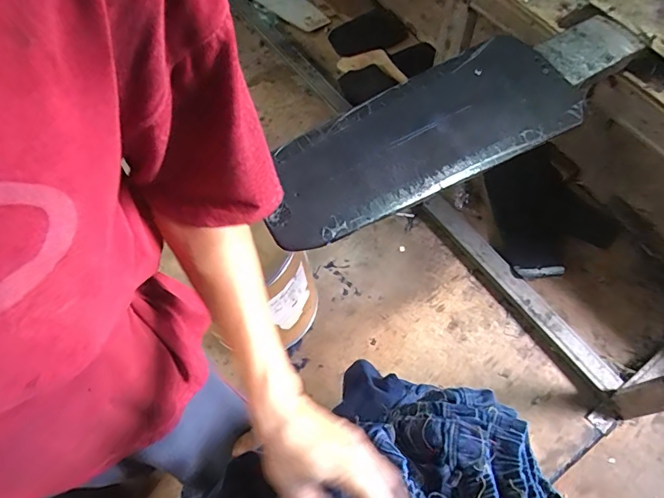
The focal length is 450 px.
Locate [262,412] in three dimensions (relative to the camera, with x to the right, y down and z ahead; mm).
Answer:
(-60, 145, 405)

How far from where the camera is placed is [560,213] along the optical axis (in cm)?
149.2

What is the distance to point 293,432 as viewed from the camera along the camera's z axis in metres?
0.405

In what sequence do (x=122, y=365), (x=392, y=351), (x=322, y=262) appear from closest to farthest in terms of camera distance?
(x=122, y=365), (x=392, y=351), (x=322, y=262)

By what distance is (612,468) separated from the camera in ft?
3.930

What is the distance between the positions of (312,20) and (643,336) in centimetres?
173.9

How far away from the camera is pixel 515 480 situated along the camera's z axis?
0.537 m

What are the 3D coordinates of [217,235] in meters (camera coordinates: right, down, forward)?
(-0.102, -0.012, 0.414)

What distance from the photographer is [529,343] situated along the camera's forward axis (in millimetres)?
1350

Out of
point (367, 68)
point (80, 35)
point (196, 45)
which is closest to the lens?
point (80, 35)

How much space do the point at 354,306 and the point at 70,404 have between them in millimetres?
1090

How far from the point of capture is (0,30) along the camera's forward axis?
18.0cm

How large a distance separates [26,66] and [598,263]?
1.625 meters

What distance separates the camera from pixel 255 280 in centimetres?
43.7

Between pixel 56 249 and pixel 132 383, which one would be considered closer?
pixel 56 249

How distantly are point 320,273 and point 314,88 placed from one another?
30.18 inches

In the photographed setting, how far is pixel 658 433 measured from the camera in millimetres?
1236

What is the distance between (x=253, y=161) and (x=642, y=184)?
1.420 metres

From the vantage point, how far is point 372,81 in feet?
5.812

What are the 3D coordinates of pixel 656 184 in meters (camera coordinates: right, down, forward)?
(0.978, -0.196, 1.307)

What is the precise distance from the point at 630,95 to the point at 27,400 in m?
0.888

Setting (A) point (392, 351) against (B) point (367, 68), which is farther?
(B) point (367, 68)

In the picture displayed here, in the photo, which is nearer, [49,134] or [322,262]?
[49,134]
